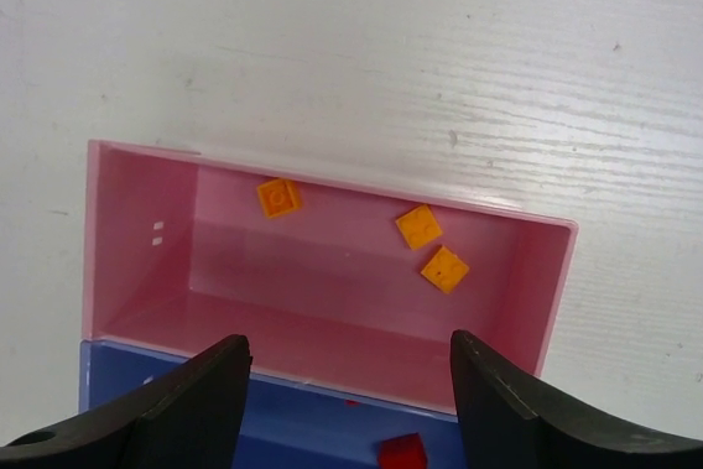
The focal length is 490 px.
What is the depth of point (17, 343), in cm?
27.3
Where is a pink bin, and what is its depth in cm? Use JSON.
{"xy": [321, 282], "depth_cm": 24.0}
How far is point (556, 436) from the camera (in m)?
0.070
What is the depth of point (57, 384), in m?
0.275
